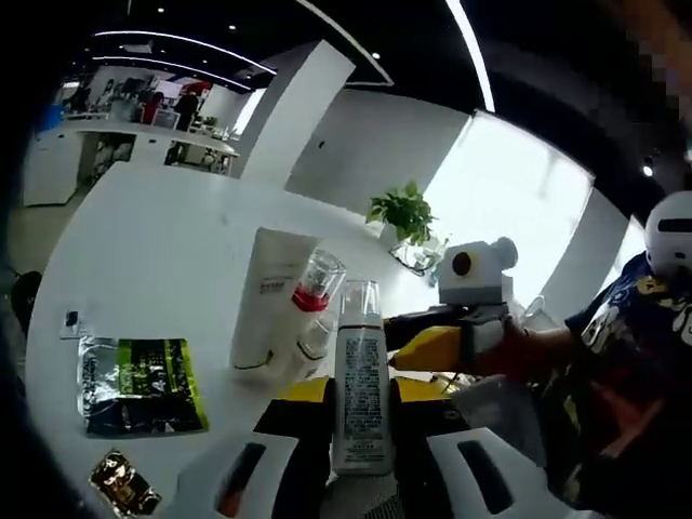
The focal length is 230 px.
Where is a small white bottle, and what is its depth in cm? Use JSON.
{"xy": [363, 449], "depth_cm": 7.1}
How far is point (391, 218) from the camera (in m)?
1.183
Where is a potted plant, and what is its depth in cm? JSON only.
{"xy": [402, 208], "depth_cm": 113.5}
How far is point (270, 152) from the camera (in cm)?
236.2
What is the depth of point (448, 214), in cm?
228.8
